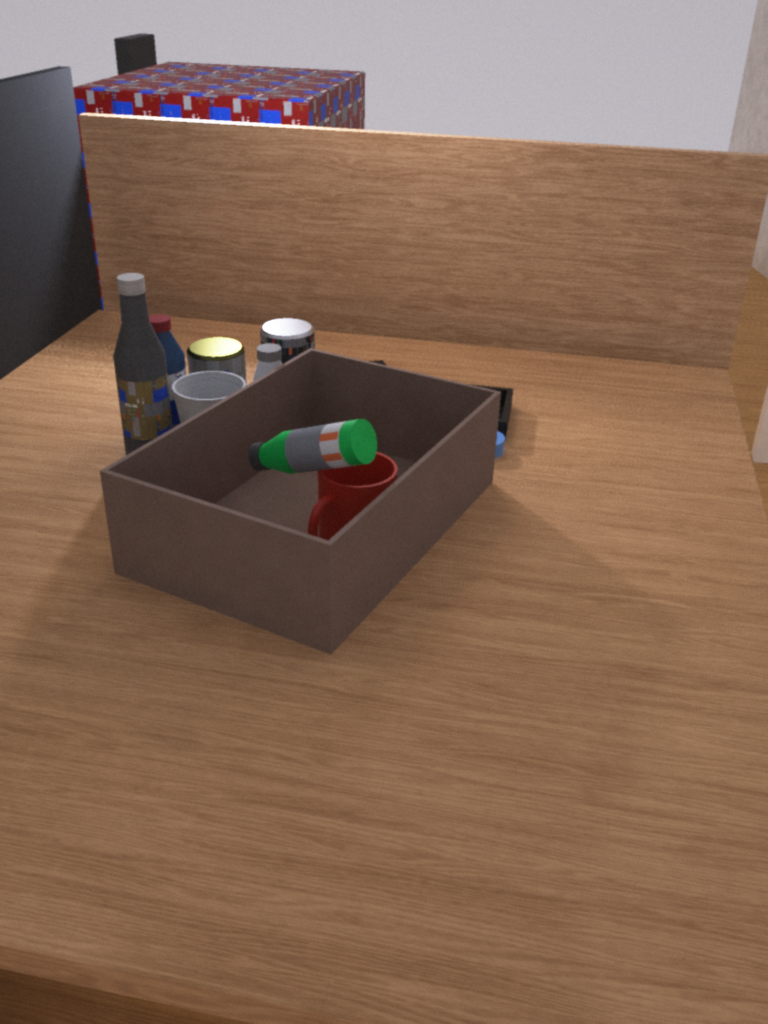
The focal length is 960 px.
camera range gap pixel (170, 558) over pixel (654, 894) = 26 cm
distance to pixel (233, 326) minus distance to pixel (308, 477) = 45 cm
distance between pixel (147, 514) and the bottle at (140, 368) = 26 cm
larger camera distance pixel (147, 514) or pixel (289, 351) = pixel (289, 351)
Euclidean distance pixel (289, 351) to pixel (654, 894) = 84 cm
